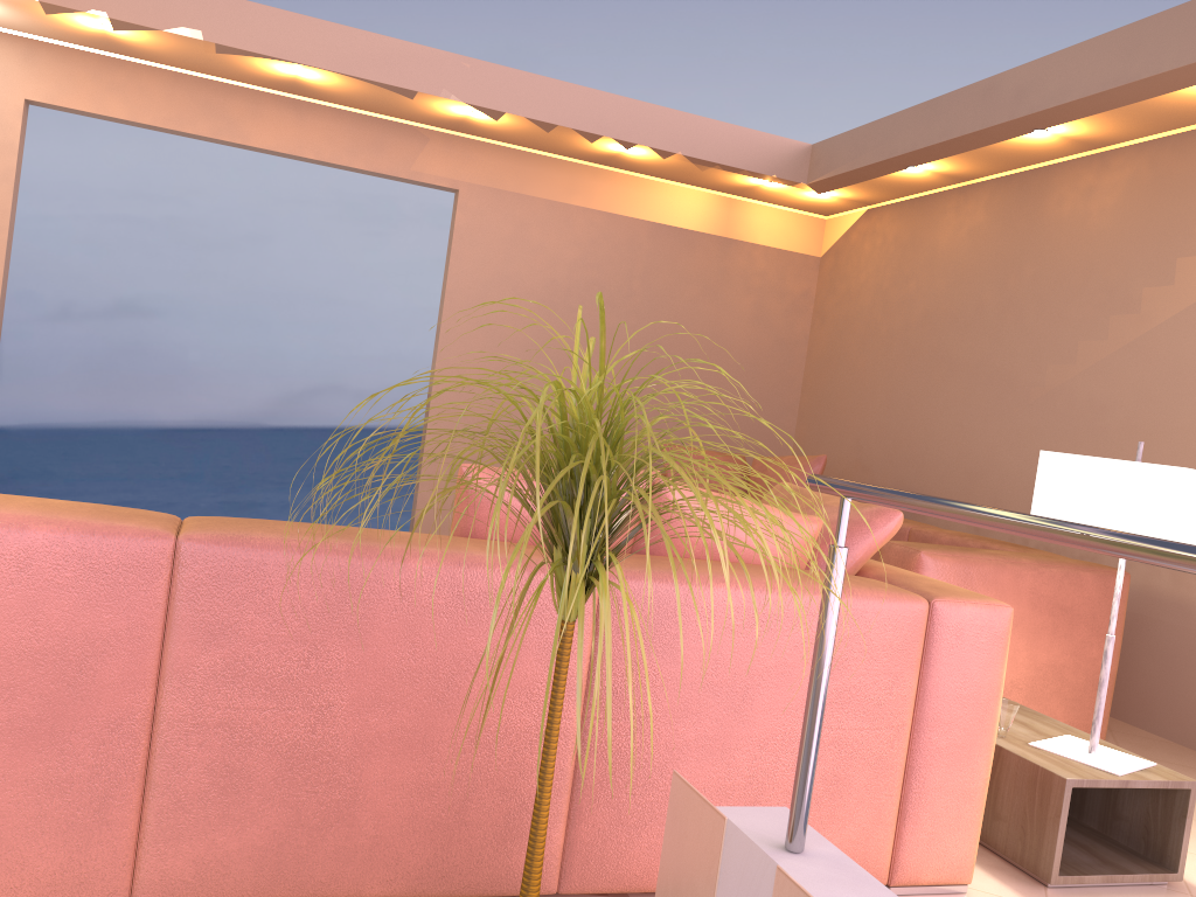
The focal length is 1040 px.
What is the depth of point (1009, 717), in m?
2.64
